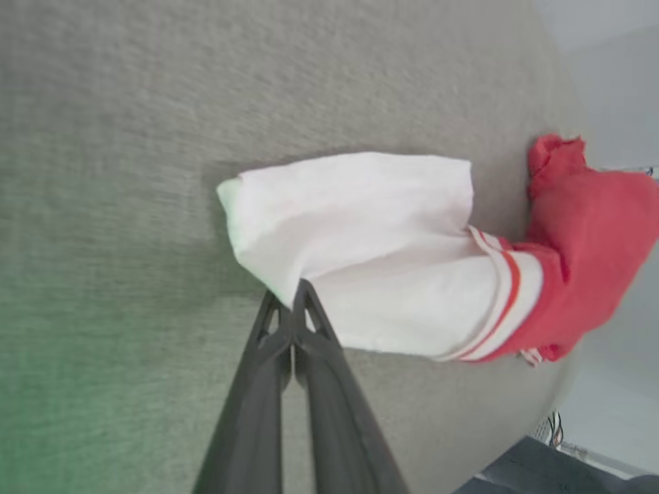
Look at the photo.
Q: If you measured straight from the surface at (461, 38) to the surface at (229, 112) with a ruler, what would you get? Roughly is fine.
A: 17 cm
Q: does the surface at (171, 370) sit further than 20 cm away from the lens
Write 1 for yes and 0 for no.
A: 0
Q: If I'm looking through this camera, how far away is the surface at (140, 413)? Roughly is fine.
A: 11 cm
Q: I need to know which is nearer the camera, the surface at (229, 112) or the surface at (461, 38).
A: The surface at (229, 112)
